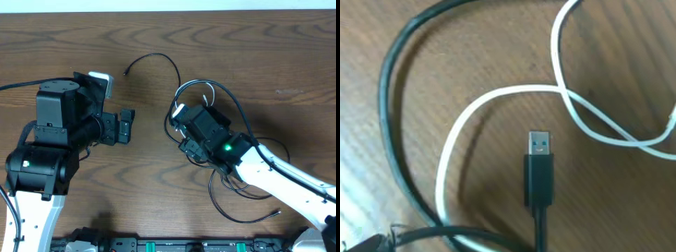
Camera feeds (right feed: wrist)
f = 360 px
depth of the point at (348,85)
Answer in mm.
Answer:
176 millimetres
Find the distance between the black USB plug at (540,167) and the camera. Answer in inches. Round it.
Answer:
7 inches
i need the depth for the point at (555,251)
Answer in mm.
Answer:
190 millimetres
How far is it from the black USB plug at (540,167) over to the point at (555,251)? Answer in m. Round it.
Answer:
0.05 metres
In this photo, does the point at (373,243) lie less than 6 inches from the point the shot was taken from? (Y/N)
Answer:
Y
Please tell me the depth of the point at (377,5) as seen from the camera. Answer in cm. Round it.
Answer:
18 centimetres
